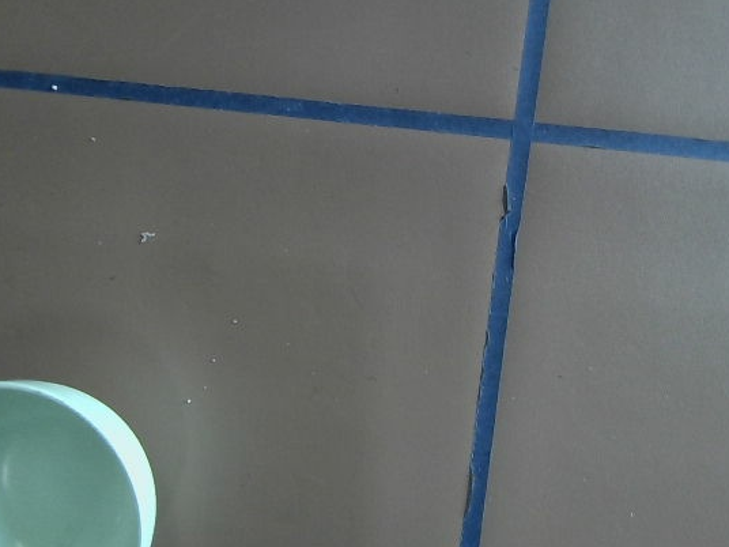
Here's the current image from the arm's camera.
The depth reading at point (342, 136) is 13 inches.
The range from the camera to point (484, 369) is 13 inches.
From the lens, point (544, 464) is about 13 inches away.
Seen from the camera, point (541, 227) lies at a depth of 13 inches.
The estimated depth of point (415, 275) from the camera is 13 inches.
